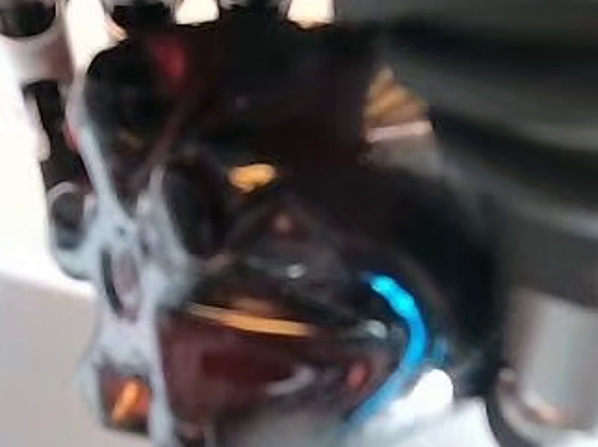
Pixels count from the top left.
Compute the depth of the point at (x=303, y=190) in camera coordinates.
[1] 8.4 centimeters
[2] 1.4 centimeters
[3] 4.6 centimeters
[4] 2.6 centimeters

1

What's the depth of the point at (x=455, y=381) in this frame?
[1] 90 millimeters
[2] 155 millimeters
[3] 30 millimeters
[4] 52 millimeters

1

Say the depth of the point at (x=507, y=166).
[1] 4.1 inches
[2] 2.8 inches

2

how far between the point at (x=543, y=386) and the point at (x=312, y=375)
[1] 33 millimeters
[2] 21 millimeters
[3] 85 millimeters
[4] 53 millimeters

1

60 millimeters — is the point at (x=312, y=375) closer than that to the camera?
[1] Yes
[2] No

2

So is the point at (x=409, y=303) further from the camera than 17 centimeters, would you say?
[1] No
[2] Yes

1

